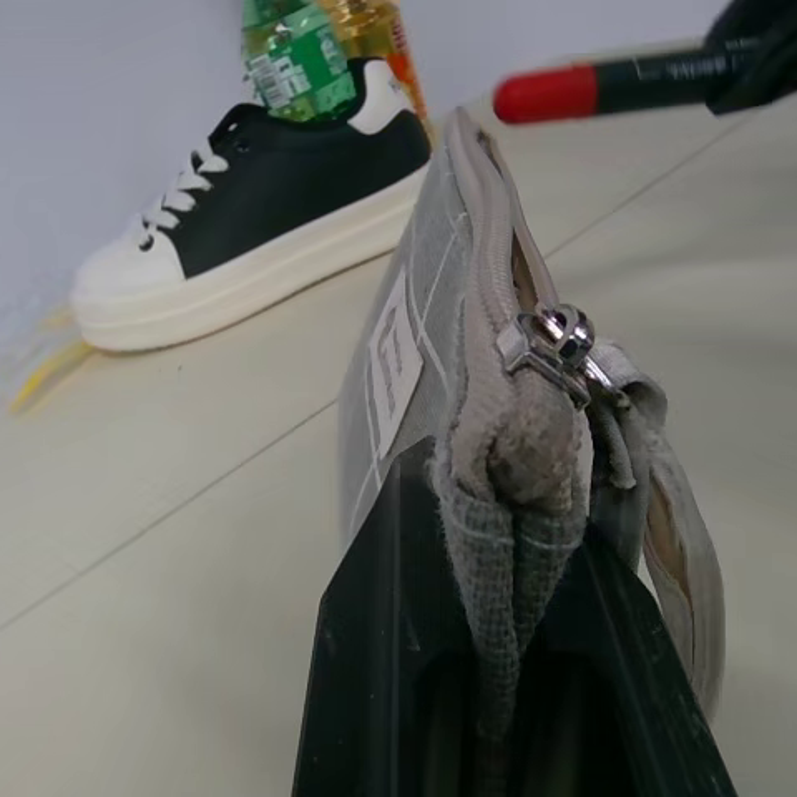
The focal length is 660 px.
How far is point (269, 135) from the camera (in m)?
0.396
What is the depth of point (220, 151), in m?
0.402
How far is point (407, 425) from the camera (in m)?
0.125
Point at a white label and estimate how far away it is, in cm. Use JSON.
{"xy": [394, 356], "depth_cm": 14.1}
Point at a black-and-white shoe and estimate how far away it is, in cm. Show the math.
Location: (291, 215)
Opposite edges: (73, 292), (421, 126)
Size in the image = √((421 - 73)² + (292 - 126)²) = 386 px
True size ≈ 24.7 cm
Distance = focal length · true size / size in the image = 660 · 24.7 / 386 = 42.2 cm
